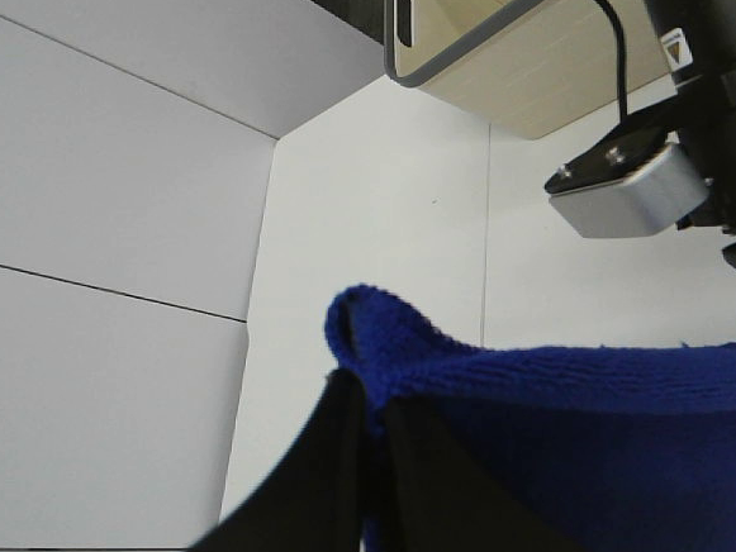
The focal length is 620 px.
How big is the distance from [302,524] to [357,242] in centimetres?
90.6

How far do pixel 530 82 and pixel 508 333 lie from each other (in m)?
0.273

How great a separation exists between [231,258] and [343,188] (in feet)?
0.877

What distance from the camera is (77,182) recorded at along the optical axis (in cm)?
99.4

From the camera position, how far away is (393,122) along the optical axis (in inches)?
38.93

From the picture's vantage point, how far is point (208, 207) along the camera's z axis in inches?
44.69

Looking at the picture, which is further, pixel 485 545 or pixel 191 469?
pixel 191 469

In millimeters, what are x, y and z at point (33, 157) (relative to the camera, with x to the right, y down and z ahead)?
(-512, -182, 959)

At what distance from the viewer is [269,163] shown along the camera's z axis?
123.2 cm

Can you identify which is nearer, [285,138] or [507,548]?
[507,548]

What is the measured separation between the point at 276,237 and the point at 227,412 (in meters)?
0.327

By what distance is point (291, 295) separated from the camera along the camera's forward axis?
1.077m

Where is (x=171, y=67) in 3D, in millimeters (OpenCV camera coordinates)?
(-353, -375, 1115)

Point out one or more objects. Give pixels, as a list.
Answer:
- towel [573, 443]

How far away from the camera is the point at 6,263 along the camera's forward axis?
91.8 centimetres

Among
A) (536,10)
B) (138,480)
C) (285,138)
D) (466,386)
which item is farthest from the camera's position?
(285,138)

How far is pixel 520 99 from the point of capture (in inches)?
25.86

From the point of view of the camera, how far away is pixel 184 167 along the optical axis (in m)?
1.110
